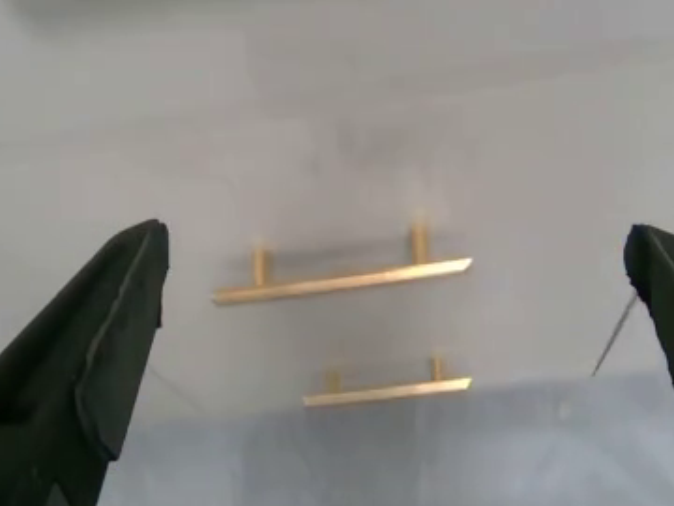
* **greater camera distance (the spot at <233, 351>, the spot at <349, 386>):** the spot at <349, 386>
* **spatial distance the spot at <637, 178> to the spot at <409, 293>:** 0.161 m
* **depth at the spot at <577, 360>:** 0.582 m
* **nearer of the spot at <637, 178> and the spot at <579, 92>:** the spot at <579, 92>
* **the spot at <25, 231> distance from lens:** 0.321 m
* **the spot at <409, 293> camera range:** 0.418 m
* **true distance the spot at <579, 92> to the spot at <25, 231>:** 0.279 m
